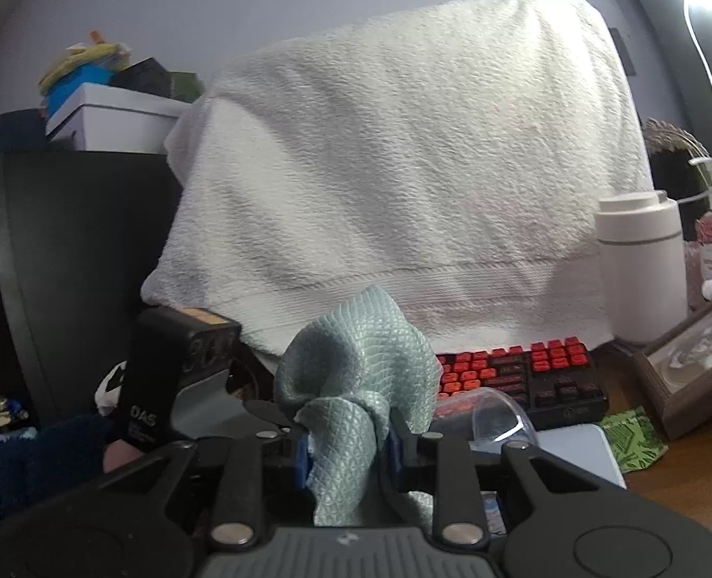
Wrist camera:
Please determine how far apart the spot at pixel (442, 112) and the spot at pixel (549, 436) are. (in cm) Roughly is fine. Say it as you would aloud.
Thirty-three centimetres.
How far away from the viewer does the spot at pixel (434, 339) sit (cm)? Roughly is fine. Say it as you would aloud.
Forty-four centimetres.
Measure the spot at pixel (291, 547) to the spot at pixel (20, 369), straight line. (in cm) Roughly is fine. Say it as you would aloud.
Forty-three centimetres.
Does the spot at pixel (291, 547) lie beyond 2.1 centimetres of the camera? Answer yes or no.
Yes.
